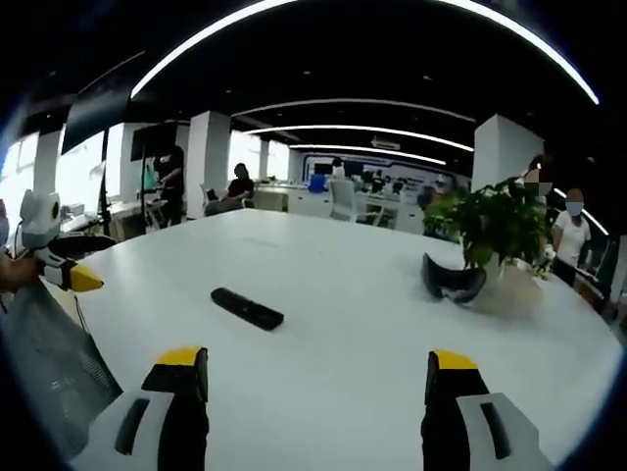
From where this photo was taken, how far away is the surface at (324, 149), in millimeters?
5009 millimeters.
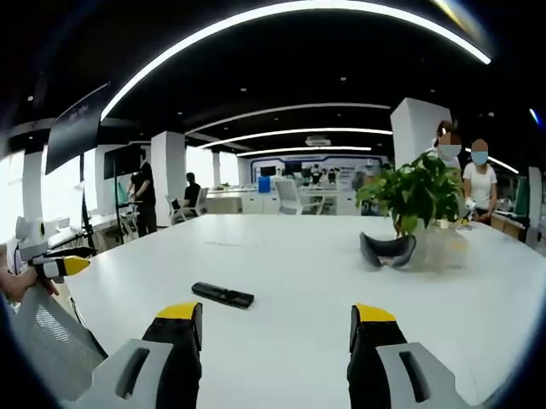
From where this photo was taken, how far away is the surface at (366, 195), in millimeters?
541 millimeters.
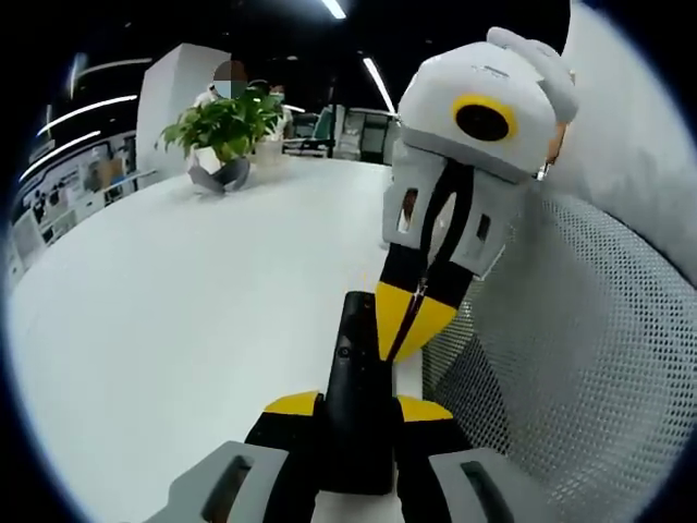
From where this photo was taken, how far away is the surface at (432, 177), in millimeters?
112 millimeters.
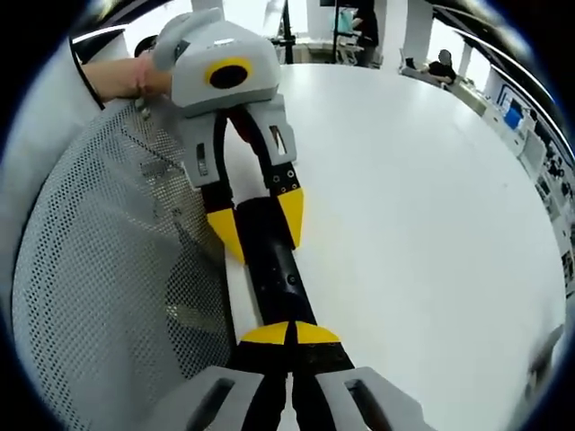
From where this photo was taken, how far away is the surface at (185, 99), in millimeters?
84 millimeters.
